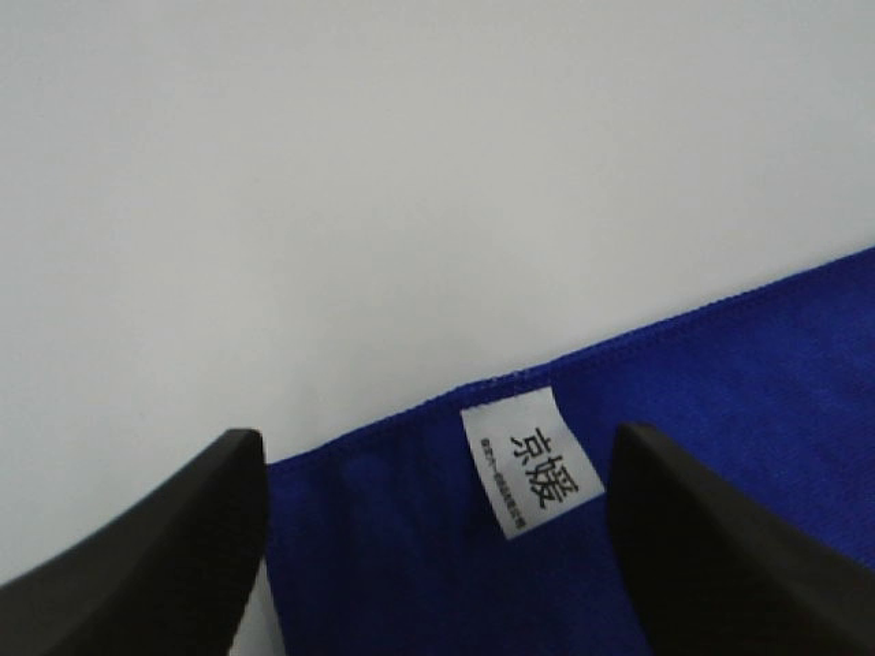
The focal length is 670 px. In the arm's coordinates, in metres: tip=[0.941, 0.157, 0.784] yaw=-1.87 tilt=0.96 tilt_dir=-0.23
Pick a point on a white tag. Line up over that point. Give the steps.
White tag: at (524, 461)
Going straight down, the gripper lands at: (450, 550)
Offset right in the picture: about 0.019 m
Offset up in the picture: about 0.022 m
Picture right, in the arm's axes = (cos(yaw), sin(yaw)) = (cos(-1.87), sin(-1.87)) = (-0.295, -0.956)
Picture up, in the arm's axes = (-sin(yaw), cos(yaw)) = (0.956, -0.295)
Move = offset right * picture right + offset up * picture up = 0.019 * (-0.295, -0.956) + 0.022 * (0.956, -0.295) = (0.015, -0.025) m
Target = tip + move = (0.941, 0.157) + (0.015, -0.025) = (0.956, 0.132) m
Distance to move = sqrt(0.015^2 + (-0.025)^2) = 0.029 m
Lined up before moving (within 0.02 m)? 0.029 >= 0.02, so no
